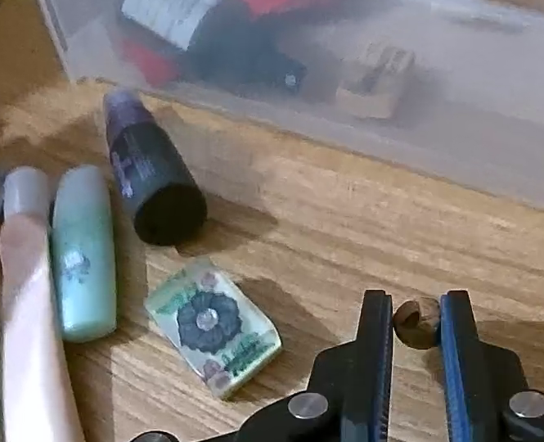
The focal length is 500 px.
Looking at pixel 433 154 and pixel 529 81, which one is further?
pixel 433 154

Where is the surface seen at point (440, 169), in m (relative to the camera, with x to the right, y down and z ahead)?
(0.060, -0.019, 0.173)

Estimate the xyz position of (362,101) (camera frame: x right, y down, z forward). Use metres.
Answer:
(0.031, -0.041, 0.169)

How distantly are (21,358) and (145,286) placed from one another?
2.01 inches

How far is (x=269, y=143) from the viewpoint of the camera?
0.674 feet

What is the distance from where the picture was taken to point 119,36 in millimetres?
219

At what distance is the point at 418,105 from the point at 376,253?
5.0cm

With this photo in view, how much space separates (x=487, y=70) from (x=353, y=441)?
10.9 cm

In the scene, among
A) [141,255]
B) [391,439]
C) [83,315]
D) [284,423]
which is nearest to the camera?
[284,423]

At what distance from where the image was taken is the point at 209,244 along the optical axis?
0.18 metres

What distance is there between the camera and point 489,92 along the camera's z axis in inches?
5.37

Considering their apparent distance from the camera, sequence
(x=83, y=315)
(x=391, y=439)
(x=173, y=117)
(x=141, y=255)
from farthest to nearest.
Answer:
(x=173, y=117) > (x=141, y=255) > (x=83, y=315) > (x=391, y=439)

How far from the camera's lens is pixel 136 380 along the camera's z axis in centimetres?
14.8

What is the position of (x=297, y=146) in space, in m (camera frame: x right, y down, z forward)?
(0.010, -0.029, 0.201)

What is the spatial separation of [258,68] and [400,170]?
67 millimetres

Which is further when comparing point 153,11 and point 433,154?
point 153,11

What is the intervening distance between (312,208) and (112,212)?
0.265ft

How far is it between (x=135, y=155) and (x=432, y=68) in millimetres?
104

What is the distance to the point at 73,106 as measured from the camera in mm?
250

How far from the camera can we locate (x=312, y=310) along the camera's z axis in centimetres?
15.3

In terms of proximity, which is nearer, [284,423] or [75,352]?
[284,423]

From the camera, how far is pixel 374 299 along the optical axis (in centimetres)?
11.0

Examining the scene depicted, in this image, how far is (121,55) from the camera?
9.07 inches
